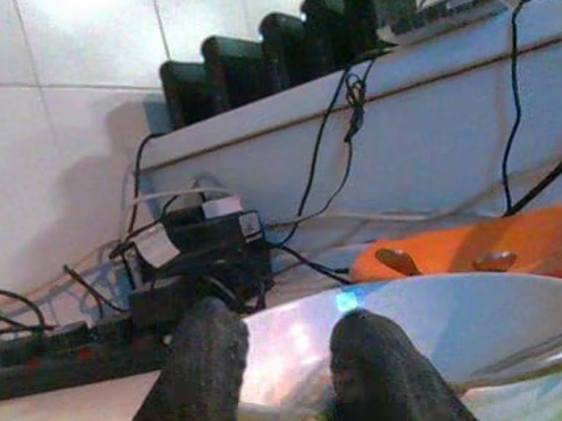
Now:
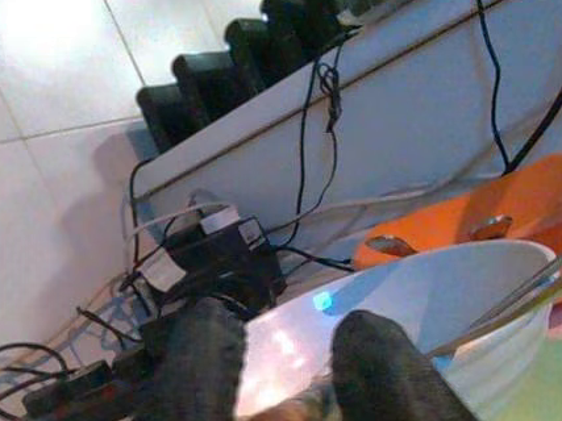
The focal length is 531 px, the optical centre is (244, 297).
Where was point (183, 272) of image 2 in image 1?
[176, 251]
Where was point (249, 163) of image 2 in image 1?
[260, 157]
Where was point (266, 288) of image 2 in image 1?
[257, 282]
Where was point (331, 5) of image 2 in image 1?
[371, 19]
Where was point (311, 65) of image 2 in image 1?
[340, 73]
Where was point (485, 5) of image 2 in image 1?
[519, 50]
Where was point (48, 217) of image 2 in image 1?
[50, 170]
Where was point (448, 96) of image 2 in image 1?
[466, 130]
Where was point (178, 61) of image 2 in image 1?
[209, 41]
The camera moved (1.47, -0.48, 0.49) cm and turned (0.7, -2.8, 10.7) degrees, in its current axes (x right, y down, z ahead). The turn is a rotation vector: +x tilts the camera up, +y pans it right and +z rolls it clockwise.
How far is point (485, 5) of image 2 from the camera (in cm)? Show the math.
Same point in image 1: (519, 50)
Lens distortion: small
With the camera's turn undone = (519, 50) rotated by (-0.7, 2.8, -10.7) degrees = (499, 2)
Shift in x = 499 - 485 = 14 px
Pixels from centre = 499 - 244 = 255 px
Depth = (focal length * move right - pixels from centre * move ahead) / shift = (531 * 1.47 - 255 * 0.49) / 14 = (780.57 - 124.95) / 14 = 655.62 / 14 = 46.8 cm
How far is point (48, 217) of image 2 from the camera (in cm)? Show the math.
Same point in image 1: (50, 170)
Lens distortion: small
With the camera's turn undone = (50, 170) rotated by (-0.7, 2.8, -10.7) degrees = (60, 214)
Shift in x = 60 - 48 = 12 px
Pixels from centre = 60 - 244 = -184 px
Depth = (focal length * move right - pixels from centre * move ahead) / shift = (531 * 1.47 - (-184) * 0.49) / 12 = (780.57 - (-90.16)) / 12 = 870.73 / 12 = 72.6 cm
